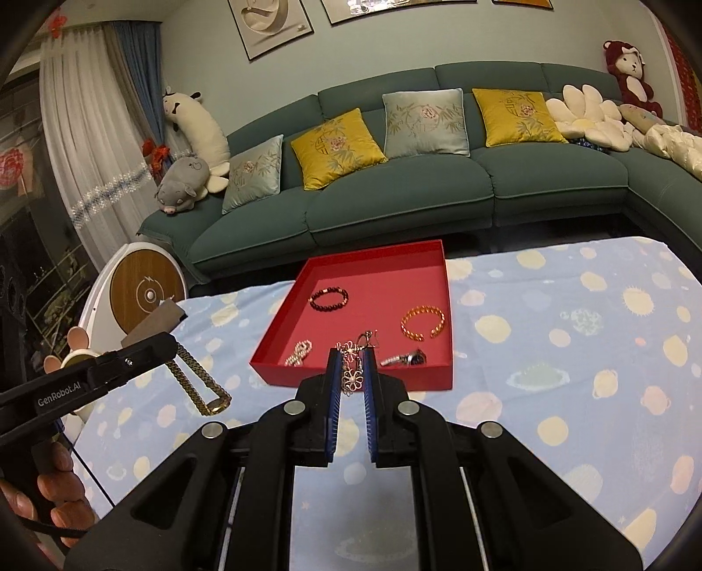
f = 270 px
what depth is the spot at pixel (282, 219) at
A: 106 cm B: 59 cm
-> A
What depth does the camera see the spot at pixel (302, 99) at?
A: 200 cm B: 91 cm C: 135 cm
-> C
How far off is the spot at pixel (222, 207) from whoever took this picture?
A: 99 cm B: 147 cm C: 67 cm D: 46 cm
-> B
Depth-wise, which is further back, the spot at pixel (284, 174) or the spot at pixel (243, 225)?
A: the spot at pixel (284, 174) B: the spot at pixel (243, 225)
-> A
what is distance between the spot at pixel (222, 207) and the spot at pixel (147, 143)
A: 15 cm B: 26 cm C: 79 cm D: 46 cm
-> C
